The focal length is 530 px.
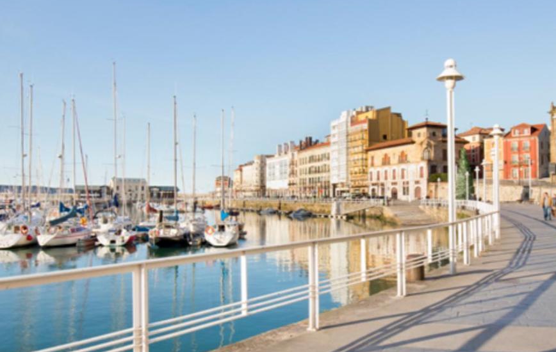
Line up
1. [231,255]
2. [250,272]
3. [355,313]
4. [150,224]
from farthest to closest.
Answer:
1. [150,224]
2. [250,272]
3. [355,313]
4. [231,255]

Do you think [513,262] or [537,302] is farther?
[513,262]

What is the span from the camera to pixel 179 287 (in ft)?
77.8

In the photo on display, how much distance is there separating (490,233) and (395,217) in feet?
150

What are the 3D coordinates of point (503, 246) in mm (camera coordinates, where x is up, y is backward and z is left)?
(-2324, -17012, -7457)

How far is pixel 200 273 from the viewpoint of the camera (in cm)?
2822

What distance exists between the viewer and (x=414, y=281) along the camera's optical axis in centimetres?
1068

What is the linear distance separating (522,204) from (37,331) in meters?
63.6

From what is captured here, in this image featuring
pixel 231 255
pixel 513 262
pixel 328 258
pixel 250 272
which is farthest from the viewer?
pixel 328 258

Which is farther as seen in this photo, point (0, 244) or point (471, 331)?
point (0, 244)

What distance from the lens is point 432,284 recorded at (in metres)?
10.2

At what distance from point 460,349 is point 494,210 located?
62.6 ft

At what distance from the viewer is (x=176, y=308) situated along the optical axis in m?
19.1

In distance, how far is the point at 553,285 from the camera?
9.50m

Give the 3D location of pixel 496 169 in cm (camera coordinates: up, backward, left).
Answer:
(29, -2293, -968)

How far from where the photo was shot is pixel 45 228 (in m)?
41.3

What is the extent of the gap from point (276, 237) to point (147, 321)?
47.9 m

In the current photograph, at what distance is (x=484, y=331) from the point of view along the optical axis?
6.38 m

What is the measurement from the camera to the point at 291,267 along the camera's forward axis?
29.3m

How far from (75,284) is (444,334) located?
20.6 meters

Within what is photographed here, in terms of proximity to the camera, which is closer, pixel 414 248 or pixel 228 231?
pixel 414 248

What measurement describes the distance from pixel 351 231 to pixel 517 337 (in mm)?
51017

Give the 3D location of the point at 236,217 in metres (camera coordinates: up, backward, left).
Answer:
(-4.78, -60.96, 4.78)
